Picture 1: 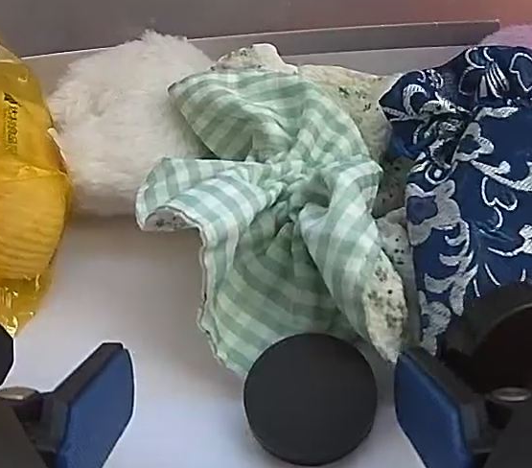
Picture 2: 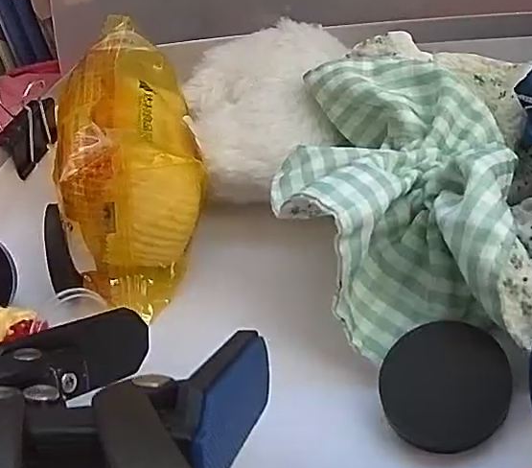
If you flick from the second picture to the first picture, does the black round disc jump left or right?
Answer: Left
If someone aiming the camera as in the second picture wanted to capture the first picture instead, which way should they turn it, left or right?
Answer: Right
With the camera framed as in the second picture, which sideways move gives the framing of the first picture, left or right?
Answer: Right
